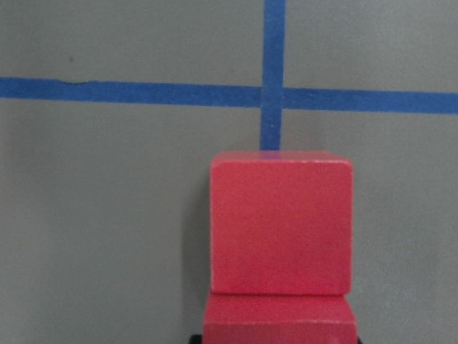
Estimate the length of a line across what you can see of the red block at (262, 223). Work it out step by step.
True span ~ 5.0 cm
Endpoints: (211, 223), (351, 223)
Span in the image = 351 - 211 = 140 px
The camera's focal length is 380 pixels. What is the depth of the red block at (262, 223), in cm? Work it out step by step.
Distance from the camera = focal length * true span / span in the image = 380 * 5.0 / 140 = 13.6 cm
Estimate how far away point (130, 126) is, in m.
0.186
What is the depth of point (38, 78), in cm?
18.5
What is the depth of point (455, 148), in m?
0.181
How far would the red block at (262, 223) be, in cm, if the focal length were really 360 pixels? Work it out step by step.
Distance from the camera = focal length * true span / span in the image = 360 * 5.0 / 140 = 12.9 cm
